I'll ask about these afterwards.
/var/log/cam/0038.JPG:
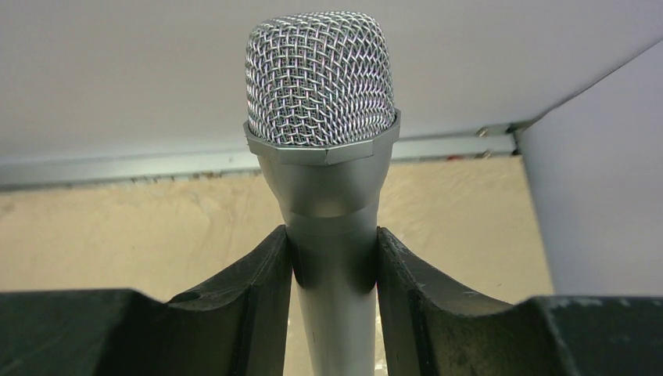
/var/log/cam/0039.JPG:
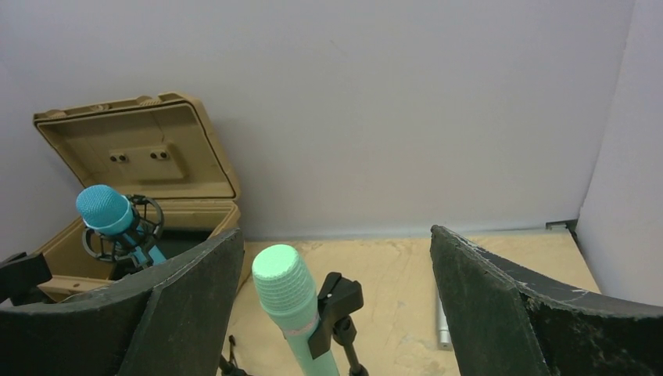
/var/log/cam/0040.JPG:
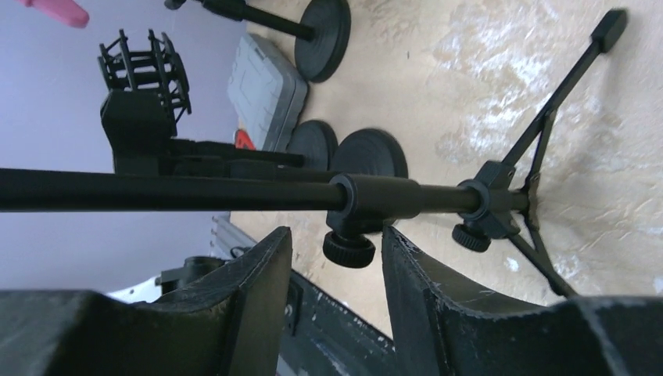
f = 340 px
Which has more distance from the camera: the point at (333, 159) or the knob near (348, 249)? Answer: the point at (333, 159)
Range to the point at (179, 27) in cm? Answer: 65.4 centimeters
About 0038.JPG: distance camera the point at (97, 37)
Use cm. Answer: 18.1 centimeters
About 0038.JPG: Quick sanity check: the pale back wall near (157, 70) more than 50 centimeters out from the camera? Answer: no
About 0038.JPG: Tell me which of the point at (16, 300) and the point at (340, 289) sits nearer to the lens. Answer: the point at (16, 300)
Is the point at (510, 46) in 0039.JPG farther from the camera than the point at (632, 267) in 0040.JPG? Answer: yes
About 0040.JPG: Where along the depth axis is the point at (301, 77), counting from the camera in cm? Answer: 45.6 centimeters
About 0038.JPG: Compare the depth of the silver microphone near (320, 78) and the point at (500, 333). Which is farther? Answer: the silver microphone near (320, 78)
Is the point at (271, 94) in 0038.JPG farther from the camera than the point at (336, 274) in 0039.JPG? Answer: no
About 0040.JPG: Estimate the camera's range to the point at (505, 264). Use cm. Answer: 23.7 centimeters
